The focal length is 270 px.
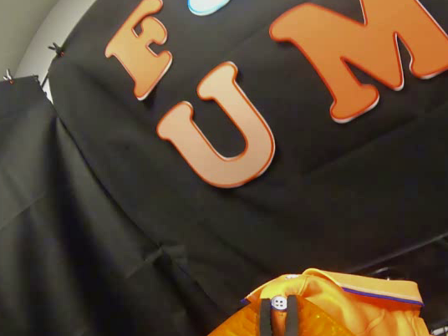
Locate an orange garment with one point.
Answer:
(371, 320)

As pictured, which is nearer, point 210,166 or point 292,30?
point 292,30

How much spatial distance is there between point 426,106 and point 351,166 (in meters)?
0.25

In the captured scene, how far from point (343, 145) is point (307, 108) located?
0.13 meters

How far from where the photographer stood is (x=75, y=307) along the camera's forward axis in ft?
1.98

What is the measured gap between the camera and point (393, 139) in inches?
21.02

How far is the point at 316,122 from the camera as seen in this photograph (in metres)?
0.60

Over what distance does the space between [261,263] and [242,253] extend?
0.231ft

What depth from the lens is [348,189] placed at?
62.0 cm

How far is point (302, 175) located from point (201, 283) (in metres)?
0.52

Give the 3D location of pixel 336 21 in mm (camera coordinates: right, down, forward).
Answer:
(232, -394, 504)

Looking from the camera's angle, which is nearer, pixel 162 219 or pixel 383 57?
pixel 383 57

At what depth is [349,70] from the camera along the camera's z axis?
53.0 centimetres

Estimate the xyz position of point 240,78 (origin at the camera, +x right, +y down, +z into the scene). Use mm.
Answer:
(34, -256, 648)

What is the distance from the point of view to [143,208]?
0.86 metres

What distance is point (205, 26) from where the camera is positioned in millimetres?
646

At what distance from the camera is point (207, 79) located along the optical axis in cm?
68.9

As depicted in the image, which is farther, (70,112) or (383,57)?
(70,112)
